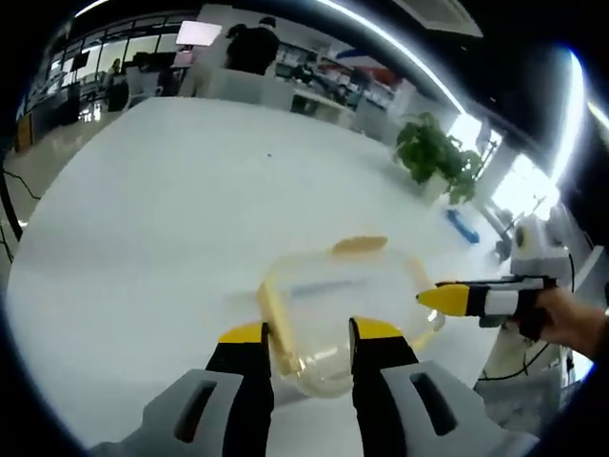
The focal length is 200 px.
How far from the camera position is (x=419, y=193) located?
2.242ft

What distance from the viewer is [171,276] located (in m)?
0.163

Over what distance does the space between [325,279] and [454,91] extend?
5.611 m

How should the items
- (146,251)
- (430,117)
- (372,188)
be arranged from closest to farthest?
(146,251), (372,188), (430,117)

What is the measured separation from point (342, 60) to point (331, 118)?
247.5 cm

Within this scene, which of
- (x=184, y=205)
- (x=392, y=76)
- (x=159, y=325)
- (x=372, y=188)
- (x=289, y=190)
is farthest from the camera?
(x=392, y=76)

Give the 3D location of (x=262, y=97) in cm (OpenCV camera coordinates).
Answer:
(-23.5, -64.2, 81.7)

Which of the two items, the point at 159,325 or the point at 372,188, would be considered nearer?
the point at 159,325

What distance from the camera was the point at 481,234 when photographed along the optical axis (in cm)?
76.8

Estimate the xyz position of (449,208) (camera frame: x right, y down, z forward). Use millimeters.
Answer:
(644, -97, 770)

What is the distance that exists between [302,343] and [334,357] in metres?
0.033

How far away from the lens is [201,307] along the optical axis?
157mm

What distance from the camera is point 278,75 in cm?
350.7

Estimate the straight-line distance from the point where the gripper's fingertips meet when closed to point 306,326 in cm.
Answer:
7.2

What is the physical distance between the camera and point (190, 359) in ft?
0.390

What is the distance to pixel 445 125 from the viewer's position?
4.088 metres

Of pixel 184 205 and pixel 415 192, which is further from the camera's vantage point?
pixel 415 192

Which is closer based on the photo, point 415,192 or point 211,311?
point 211,311

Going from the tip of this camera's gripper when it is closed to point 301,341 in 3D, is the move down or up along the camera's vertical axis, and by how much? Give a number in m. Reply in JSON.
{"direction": "down", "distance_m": 0.053}

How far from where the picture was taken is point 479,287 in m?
0.126

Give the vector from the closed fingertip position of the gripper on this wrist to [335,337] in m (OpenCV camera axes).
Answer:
(0.027, 0.056, 0.053)

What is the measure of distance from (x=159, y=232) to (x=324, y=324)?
0.213 m

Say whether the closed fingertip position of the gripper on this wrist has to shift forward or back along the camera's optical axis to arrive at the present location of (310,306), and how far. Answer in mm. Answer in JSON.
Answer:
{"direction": "forward", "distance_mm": 77}

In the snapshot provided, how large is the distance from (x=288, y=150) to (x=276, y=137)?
0.090 metres

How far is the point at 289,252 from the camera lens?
24.8 centimetres

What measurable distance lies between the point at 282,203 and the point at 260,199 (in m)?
0.035

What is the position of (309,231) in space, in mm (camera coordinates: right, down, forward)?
(-1, 4, 290)
